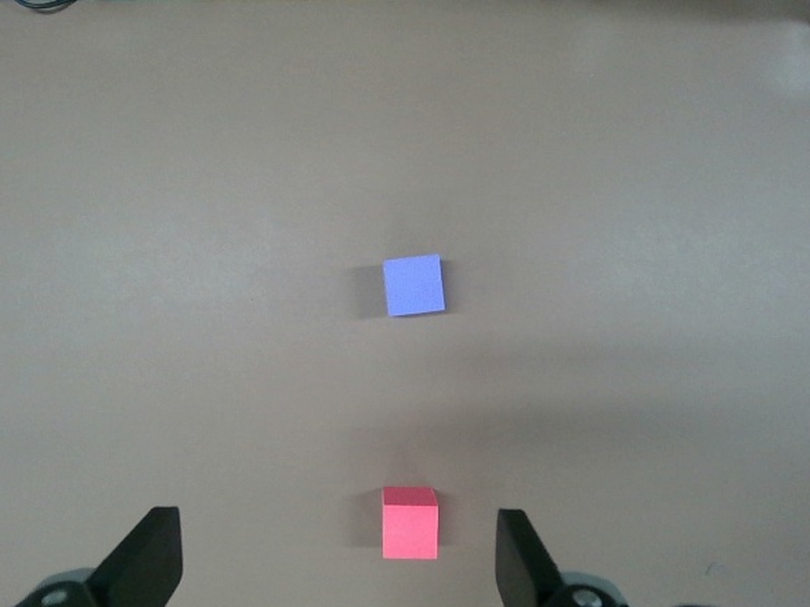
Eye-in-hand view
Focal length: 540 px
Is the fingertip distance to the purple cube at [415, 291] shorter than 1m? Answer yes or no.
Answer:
Yes
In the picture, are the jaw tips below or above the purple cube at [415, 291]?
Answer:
Below
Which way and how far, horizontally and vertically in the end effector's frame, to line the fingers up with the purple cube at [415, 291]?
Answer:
0.056m right; 0.076m up
